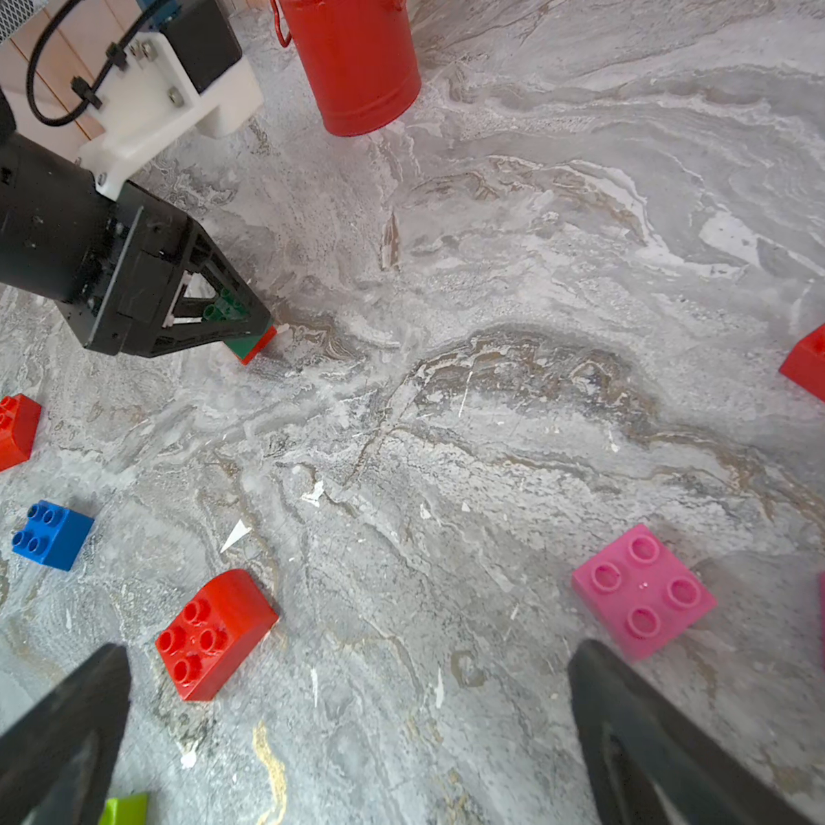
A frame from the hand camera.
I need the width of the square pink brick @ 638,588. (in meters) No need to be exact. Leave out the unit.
0.03

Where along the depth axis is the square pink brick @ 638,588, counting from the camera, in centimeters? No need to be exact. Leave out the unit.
16

